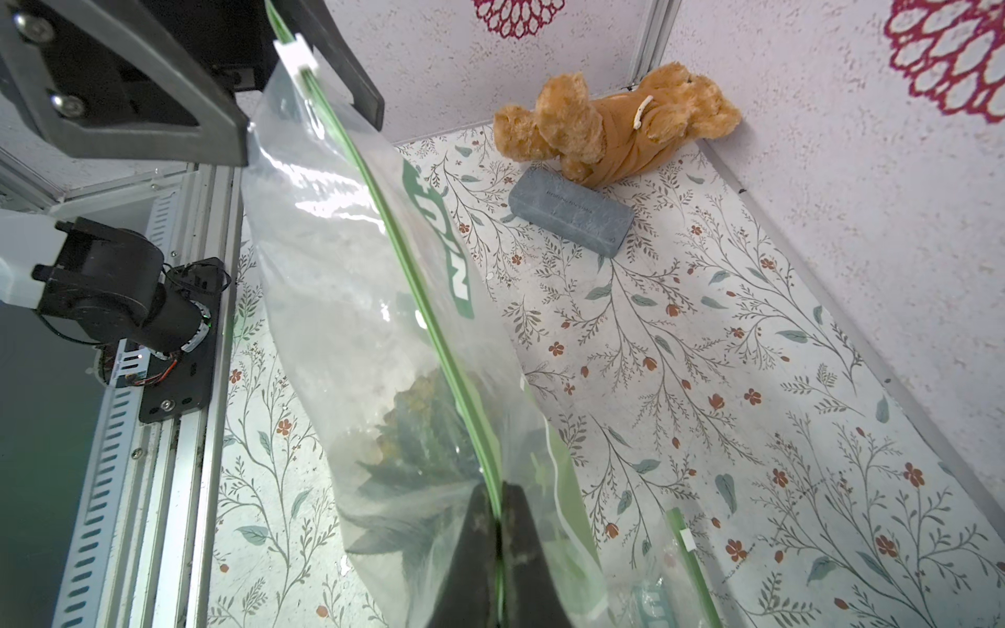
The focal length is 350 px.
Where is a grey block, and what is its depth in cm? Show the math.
Position in the image: (549, 201)
Edge pixels: (515, 185), (626, 236)
Span in pixels = sqrt((626 - 515)^2 + (236 - 185)^2) = 122 px
Physical span: about 16.3 cm
Depth = focal length * physical span / span in pixels = 350 * 16.3 / 122 = 46.8 cm
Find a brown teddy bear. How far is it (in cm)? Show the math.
Position in the image: (615, 136)
Edge pixels: (504, 155), (717, 86)
Span in pixels = sqrt((717 - 504)^2 + (155 - 86)^2) = 224 px
Physical span: about 29.5 cm
Depth = focal length * physical span / span in pixels = 350 * 29.5 / 224 = 46.1 cm
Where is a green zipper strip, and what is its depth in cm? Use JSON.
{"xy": [675, 519], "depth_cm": 33.4}
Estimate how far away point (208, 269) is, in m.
0.468
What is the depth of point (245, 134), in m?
0.111
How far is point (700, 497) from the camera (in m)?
0.344
